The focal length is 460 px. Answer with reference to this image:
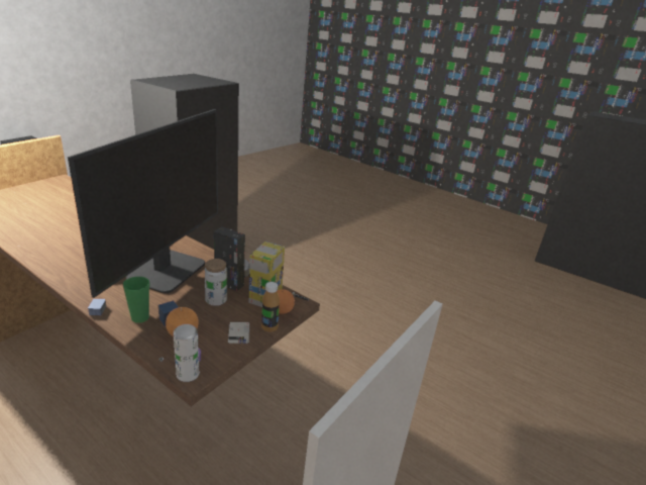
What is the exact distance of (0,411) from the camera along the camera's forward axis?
1.762m

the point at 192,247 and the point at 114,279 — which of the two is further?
the point at 192,247

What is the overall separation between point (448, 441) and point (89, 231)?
160.3cm

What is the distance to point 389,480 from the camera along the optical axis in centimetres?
139.0

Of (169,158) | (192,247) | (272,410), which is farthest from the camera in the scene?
(272,410)

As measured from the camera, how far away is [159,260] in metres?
1.406

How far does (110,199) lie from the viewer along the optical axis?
112.3 centimetres

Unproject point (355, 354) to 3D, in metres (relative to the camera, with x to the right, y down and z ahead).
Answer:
(0.158, 0.560, 2.317)

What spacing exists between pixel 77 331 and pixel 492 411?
2.011 m

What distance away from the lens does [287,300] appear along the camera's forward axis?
1286mm

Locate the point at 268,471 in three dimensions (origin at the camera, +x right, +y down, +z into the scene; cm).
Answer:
(-20.5, 85.1, 169.1)

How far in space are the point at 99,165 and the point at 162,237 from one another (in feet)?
1.176

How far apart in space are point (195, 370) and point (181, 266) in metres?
0.507

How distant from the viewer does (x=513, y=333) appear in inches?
102.74

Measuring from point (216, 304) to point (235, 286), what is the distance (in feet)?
0.322

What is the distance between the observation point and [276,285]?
1.199m

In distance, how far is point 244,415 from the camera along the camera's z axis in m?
1.899

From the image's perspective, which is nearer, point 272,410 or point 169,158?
point 169,158

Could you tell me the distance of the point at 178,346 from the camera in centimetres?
99.7

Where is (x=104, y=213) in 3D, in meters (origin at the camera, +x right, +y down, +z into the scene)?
(-0.554, -0.072, 1.114)

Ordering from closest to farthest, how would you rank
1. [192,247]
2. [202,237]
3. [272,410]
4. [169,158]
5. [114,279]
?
[114,279]
[169,158]
[192,247]
[272,410]
[202,237]

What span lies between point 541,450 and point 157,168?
1.836 meters
